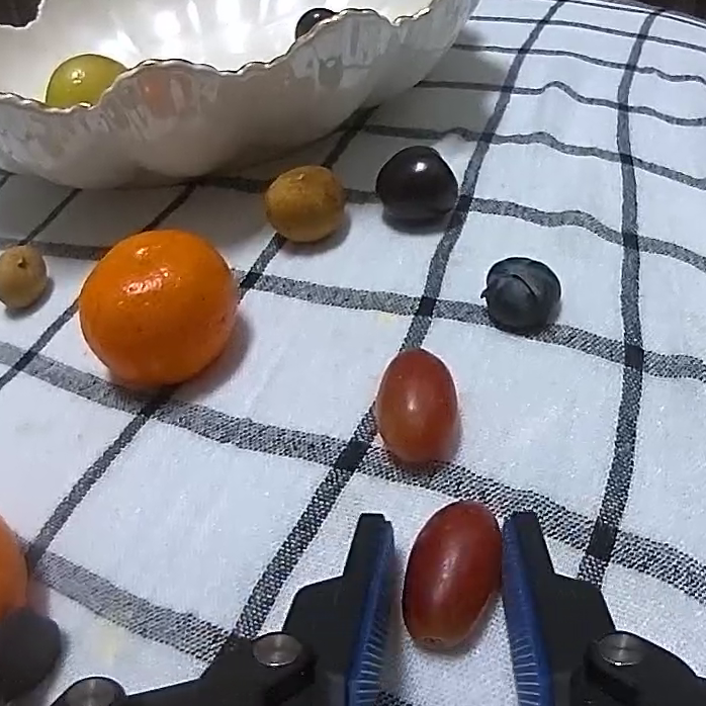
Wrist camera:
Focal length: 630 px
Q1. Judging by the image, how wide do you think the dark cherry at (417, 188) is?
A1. 1 inch

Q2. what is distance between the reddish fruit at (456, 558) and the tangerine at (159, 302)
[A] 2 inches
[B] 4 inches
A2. [B] 4 inches

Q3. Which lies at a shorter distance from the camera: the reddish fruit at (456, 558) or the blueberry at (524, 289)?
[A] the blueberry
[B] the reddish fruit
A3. [B] the reddish fruit

